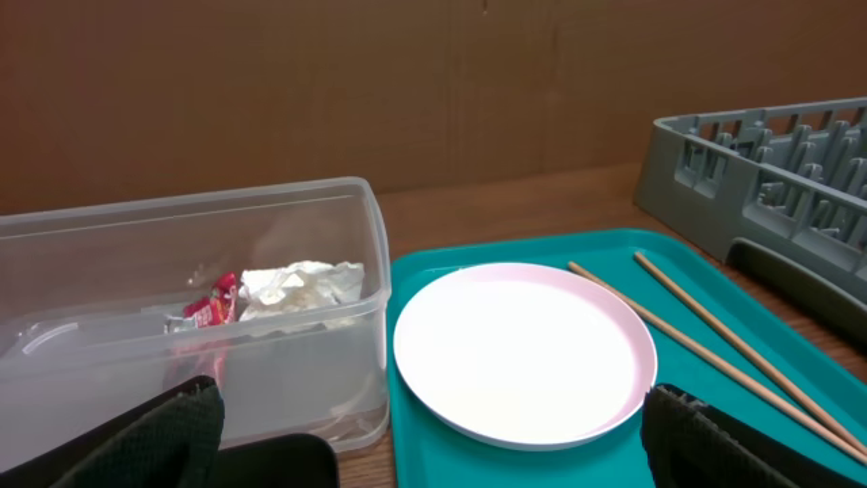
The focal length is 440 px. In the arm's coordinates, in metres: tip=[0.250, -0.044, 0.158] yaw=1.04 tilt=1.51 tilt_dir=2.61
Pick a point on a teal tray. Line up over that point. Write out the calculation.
Teal tray: pixel (443, 460)
Where the gripper would land: below the image
Gap right in the image: about 0.001 m
Gap up in the image: about 0.100 m
Image right, in the arm's axes = (cos(yaw), sin(yaw)) = (cos(1.04), sin(1.04)) = (0.506, 0.862)
Image up, in the arm's axes = (-sin(yaw), cos(yaw)) = (-0.862, 0.506)
Move = gap right * image right + gap up * image up = 0.001 * (0.506, 0.862) + 0.100 * (-0.862, 0.506) = (-0.086, 0.051) m
Goal = tip + move = (0.250, -0.044) + (-0.086, 0.051) = (0.164, 0.007) m
Distance to move = sqrt((-0.086)^2 + 0.051^2) = 0.100 m
Lined up to begin with (within 0.02 m)? 0.100 >= 0.02, so no
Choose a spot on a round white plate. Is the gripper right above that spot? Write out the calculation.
Round white plate: pixel (524, 351)
Where the gripper would land: below the image
Gap right in the image: about 0.065 m
Gap up in the image: about 0.186 m
Image right, in the arm's axes = (cos(yaw), sin(yaw)) = (cos(1.04), sin(1.04)) = (0.506, 0.862)
Image up, in the arm's axes = (-sin(yaw), cos(yaw)) = (-0.862, 0.506)
Move = gap right * image right + gap up * image up = 0.065 * (0.506, 0.862) + 0.186 * (-0.862, 0.506) = (-0.127, 0.150) m
Goal = tip + move = (0.250, -0.044) + (-0.127, 0.150) = (0.123, 0.106) m
Distance to move = sqrt((-0.127)^2 + 0.150^2) = 0.197 m
Lined up (within 0.02 m)? 0.197 >= 0.02, so no
